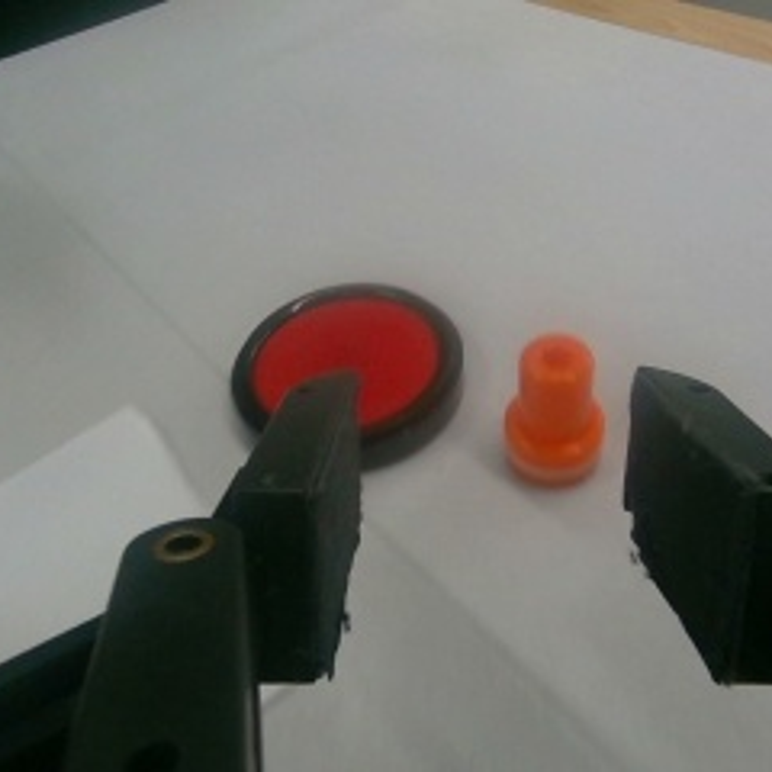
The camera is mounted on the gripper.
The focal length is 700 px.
Confirm or deny: the small orange stamp is wider than 1.9in. Answer yes or no. No
What's the z-distance of the small orange stamp from the camera? (in inches) Roughly is fine. Just the number. 7
